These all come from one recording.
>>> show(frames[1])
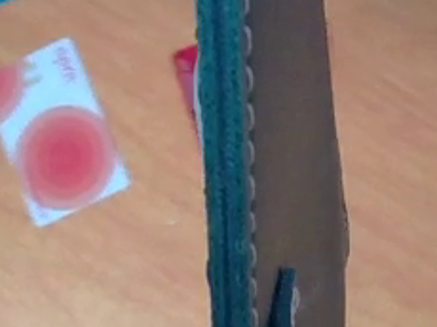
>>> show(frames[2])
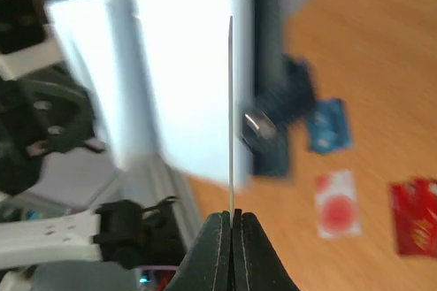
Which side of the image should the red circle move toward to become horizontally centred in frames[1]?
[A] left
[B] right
B
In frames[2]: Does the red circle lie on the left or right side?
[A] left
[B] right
B
